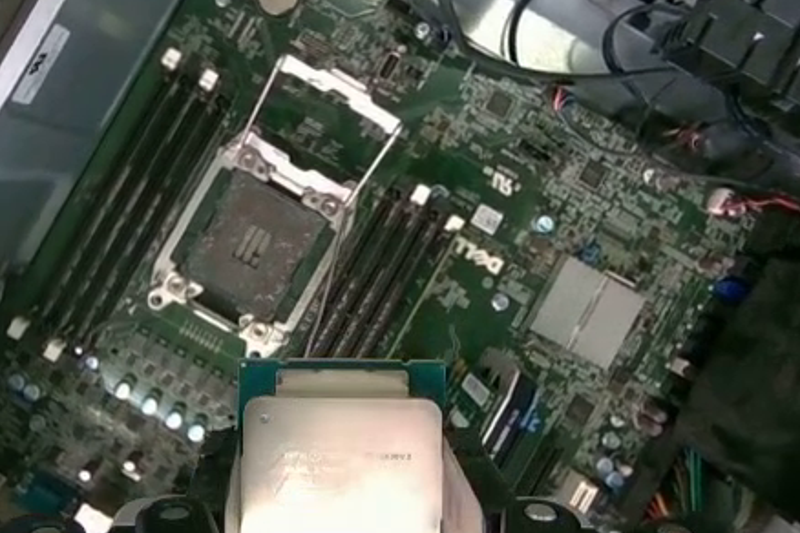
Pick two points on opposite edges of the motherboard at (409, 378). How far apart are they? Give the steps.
Real size ≈ 30.6 cm
Opposite edges: (76, 188), (617, 497)
Apparent size = √((617 − 76)² + (497 − 188)²) = 623 px
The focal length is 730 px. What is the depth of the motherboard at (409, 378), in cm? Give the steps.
Distance from the camera = focal length × real size / apparent size = 730 × 30.6 / 623 = 35.9 cm
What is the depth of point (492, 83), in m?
0.363
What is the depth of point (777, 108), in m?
0.303
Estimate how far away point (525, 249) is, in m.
0.360
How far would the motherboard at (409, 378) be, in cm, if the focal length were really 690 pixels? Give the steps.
Distance from the camera = focal length × real size / apparent size = 690 × 30.6 / 623 = 33.9 cm
